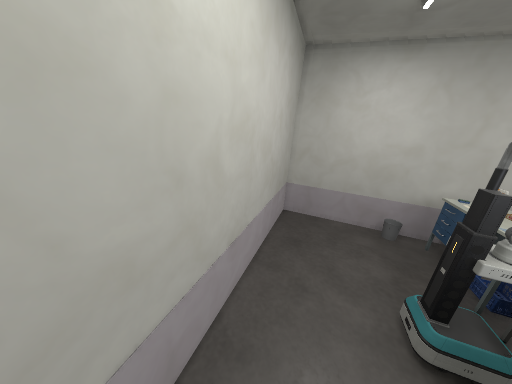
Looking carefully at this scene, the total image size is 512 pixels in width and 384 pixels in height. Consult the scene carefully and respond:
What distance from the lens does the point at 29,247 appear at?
1.430ft

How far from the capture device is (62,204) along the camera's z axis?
47.8 cm

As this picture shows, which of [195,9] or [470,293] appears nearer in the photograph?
[195,9]

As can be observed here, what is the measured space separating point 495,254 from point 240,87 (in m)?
1.905

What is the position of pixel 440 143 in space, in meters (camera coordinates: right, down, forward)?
(2.545, -0.669, 2.618)

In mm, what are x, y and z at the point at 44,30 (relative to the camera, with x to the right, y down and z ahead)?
(-441, -337, 395)

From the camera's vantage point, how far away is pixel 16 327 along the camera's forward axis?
441 millimetres

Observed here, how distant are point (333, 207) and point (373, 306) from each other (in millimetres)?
1811

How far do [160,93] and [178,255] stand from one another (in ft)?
2.377

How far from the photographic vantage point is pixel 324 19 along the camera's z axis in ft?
7.127

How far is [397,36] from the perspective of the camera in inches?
94.41

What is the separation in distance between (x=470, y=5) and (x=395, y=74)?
0.840 metres

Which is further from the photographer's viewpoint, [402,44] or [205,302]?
[402,44]

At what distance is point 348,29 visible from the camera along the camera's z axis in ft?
7.662

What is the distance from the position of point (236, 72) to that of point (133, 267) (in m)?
1.143

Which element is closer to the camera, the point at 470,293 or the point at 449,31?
the point at 470,293

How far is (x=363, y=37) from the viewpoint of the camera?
2.494 metres

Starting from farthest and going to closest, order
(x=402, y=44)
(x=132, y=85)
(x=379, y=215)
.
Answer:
(x=379, y=215)
(x=402, y=44)
(x=132, y=85)

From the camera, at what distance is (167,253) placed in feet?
2.861

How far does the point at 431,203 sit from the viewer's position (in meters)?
2.844

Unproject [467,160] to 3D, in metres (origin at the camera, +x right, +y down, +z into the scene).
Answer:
(2.862, -0.426, 2.568)

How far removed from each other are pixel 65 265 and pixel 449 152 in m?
3.877

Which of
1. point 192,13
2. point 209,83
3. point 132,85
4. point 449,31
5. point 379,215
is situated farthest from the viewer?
point 379,215
